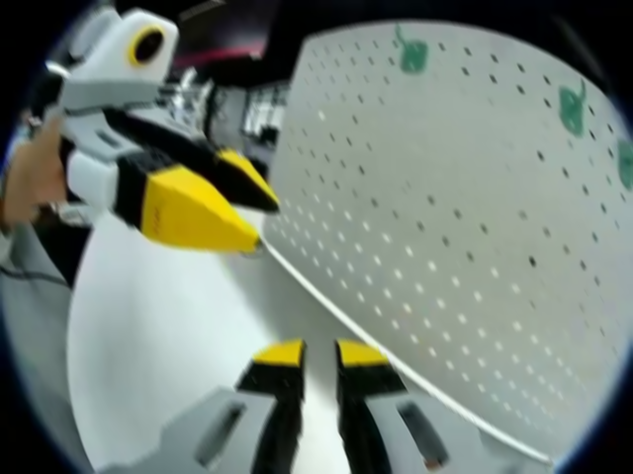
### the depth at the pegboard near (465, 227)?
About 13.8 cm

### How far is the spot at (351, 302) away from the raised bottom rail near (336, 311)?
About 3.1 cm

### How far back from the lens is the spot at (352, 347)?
About 9.4 cm

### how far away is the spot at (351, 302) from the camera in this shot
About 24.1 cm

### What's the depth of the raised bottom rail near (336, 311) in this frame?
About 26.1 cm

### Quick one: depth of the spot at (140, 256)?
About 24.1 cm

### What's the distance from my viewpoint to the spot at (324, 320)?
About 25.1 cm

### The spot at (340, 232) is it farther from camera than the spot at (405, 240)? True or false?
True

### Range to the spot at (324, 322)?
About 24.8 cm

